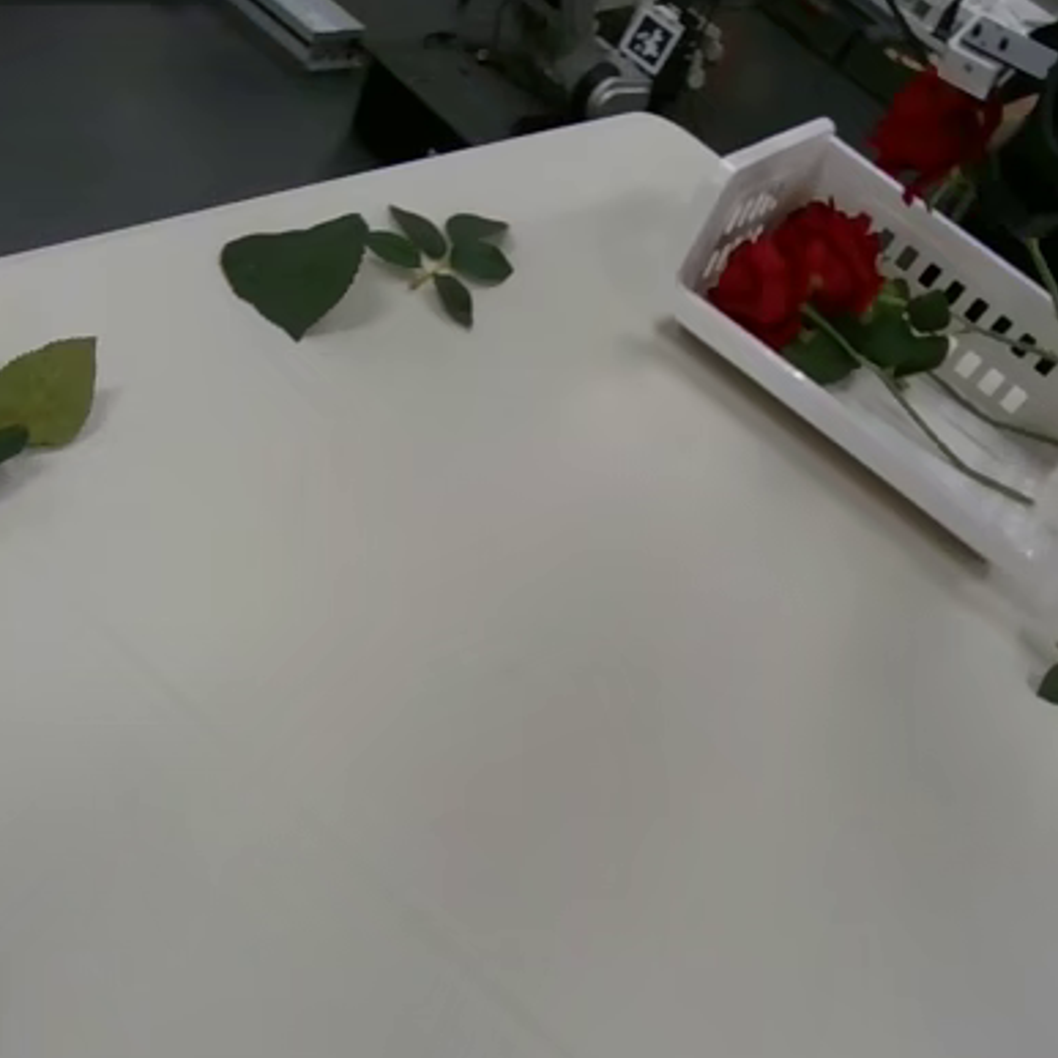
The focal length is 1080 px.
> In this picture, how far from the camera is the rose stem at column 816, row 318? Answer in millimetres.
Roughly 810 mm
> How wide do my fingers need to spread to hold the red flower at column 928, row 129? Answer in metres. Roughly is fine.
Roughly 0.07 m
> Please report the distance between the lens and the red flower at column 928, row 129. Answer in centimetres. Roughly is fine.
Roughly 73 cm
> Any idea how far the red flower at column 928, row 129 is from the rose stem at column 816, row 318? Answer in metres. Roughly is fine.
Roughly 0.15 m
